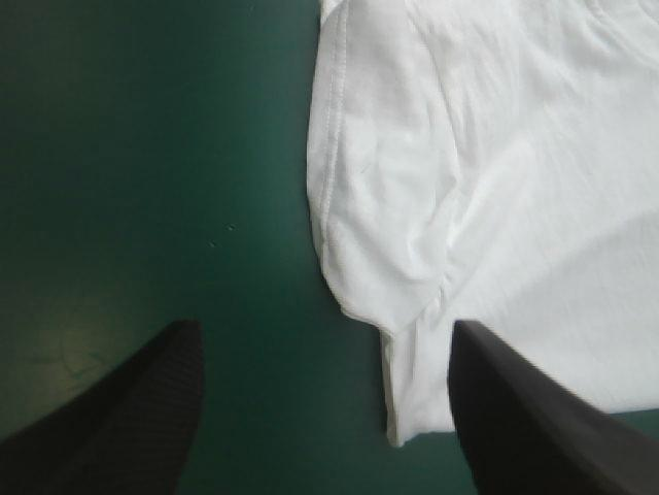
Tell me the distance between the camera and the spot at (414, 431). Report lengths in inches.
10.3 in
Find the distance between the spot at (635, 107) and the camera. Report lengths in inches.
12.0 in
Does the spot at (610, 242) sit beyond the 6 in mark from the camera?
yes
distance from camera to the spot at (486, 426)? Report lengths in inches.
3.8 in
I need the actual distance from the spot at (635, 107) to the spot at (405, 150), not the on-screen one. Report lengths in inches.
5.6 in
